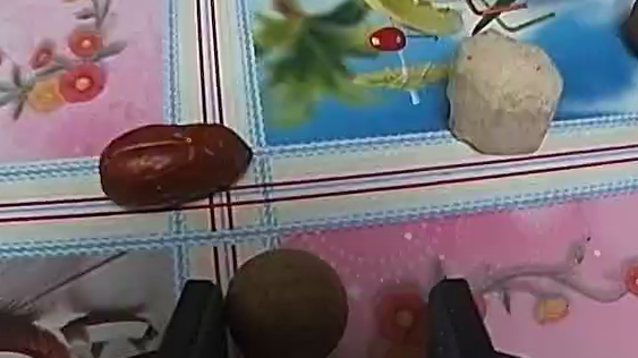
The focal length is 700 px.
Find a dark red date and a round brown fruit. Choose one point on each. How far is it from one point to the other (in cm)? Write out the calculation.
Dark red date: pixel (155, 164), depth ≈ 13.9 cm
Round brown fruit: pixel (287, 298), depth ≈ 12.0 cm
Offset in the image plane ≈ 3.6 cm
Depth offset = 13.9 − 12.0 = 1.9 cm
Straight-line distance = √(offset in the image plane² + depth offset²) = √(3.6² + 1.9²) = 4.1 cm
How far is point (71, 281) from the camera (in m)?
0.14
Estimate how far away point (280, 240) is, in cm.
14.5
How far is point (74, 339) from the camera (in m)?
0.13
